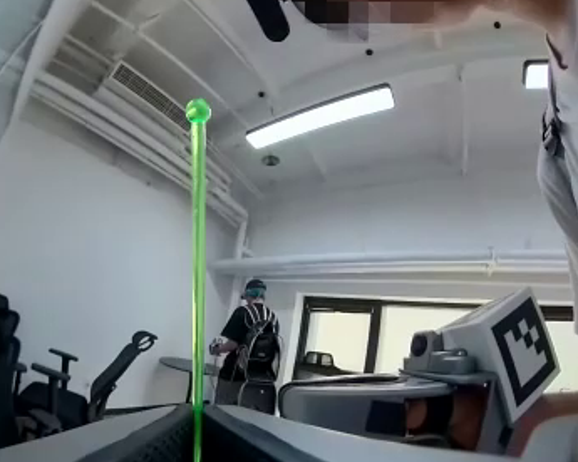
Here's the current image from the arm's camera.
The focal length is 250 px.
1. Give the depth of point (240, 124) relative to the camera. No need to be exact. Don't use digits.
Two hundred sixty-seven centimetres.
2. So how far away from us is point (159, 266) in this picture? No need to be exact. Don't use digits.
Two hundred forty-six centimetres.
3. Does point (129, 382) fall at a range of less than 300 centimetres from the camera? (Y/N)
Y.
